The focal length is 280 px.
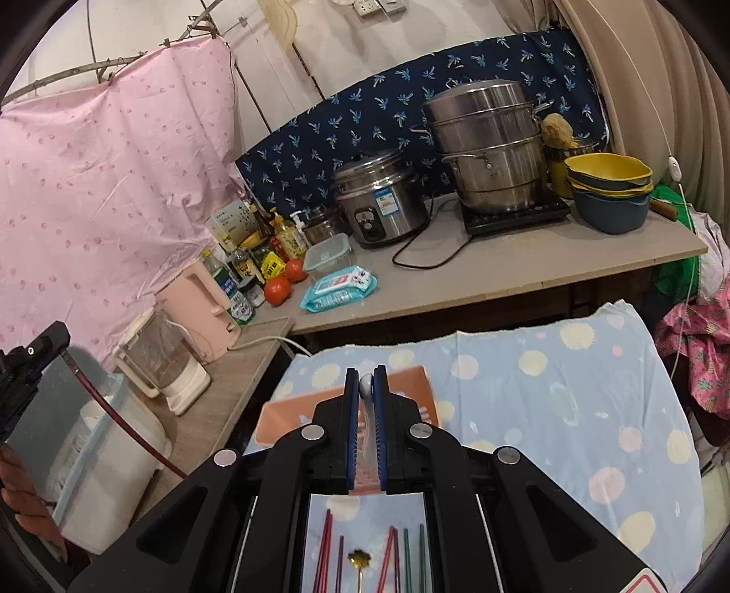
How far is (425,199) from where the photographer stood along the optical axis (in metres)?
1.021

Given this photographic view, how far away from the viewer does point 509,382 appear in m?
0.351

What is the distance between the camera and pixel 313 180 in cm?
104.6

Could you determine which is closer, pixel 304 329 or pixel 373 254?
pixel 304 329

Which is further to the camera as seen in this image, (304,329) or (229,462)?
(304,329)

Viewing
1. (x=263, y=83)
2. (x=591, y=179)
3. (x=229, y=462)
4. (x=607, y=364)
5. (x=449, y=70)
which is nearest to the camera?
(x=229, y=462)

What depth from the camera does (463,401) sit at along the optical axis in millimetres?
361

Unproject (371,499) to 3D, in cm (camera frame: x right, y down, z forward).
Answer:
(0.5, 24.1, 29.4)

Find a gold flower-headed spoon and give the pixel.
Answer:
(358,559)

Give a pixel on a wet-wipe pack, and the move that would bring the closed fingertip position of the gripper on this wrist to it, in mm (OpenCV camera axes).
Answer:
(340, 288), offset (-62, -79, 523)

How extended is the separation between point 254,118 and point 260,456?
1.341 meters

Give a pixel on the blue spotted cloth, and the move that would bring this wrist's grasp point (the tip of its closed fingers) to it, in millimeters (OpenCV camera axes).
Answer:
(548, 392), offset (240, 79, 180)

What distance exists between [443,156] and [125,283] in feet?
3.045

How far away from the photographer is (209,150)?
2.767ft

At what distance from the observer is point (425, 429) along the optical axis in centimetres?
8.0

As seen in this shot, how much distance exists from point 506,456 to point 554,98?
103.2 cm

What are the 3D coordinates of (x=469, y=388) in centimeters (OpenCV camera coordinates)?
(14.6, 11.7, 37.4)

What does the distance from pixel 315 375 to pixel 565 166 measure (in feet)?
2.722

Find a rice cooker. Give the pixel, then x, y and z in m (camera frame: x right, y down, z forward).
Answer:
(379, 201), at (0.034, -0.286, 0.733)

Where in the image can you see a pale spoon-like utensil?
(366, 388)

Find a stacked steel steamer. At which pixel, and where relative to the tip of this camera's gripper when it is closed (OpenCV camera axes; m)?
[488,146], offset (0.260, -0.380, 0.367)

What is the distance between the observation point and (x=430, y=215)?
0.862 m

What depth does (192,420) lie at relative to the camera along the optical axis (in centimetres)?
49.1
